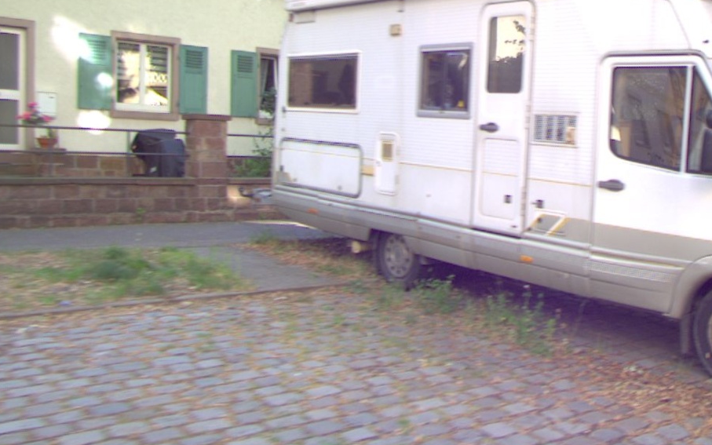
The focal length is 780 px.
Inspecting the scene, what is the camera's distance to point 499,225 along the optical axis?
626cm

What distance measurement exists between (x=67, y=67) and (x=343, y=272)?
9277mm

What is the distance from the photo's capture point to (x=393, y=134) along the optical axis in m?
7.40

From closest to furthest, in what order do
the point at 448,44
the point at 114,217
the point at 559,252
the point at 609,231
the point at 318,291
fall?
the point at 609,231, the point at 559,252, the point at 448,44, the point at 318,291, the point at 114,217

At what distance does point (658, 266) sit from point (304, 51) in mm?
4940

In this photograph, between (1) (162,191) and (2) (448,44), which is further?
(1) (162,191)

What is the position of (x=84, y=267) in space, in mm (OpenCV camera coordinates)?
(-2409, 378, 7524)

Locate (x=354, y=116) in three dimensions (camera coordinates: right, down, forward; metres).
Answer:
(0.00, -1.04, 7.95)

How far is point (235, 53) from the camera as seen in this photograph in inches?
657

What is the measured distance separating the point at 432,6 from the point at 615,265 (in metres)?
2.90

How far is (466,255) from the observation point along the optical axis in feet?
21.9

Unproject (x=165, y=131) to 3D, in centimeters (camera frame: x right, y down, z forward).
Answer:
(-347, -165, 1509)

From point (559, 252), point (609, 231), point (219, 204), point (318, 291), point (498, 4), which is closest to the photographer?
point (609, 231)

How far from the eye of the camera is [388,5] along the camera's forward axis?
291 inches

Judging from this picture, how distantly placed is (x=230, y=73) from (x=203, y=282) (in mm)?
10178

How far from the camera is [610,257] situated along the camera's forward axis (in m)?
5.36

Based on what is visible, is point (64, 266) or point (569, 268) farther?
point (64, 266)

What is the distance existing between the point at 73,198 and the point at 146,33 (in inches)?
213

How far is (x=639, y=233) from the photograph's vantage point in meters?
5.16

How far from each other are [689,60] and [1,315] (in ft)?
17.1

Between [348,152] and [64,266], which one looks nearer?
[64,266]

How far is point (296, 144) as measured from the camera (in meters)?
8.95

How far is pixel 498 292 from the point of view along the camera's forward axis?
298 inches
